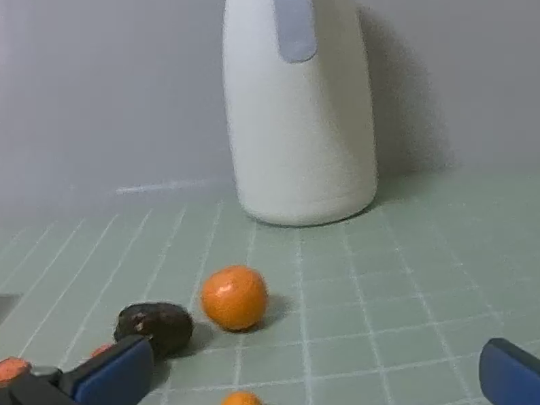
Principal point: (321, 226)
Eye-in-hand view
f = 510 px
From the gripper camera's point of view, where exactly is the white jug? Please answer with x, y, z in cm using the axes x right, y down, z forward. (-1.4, -10.2, 37.8)
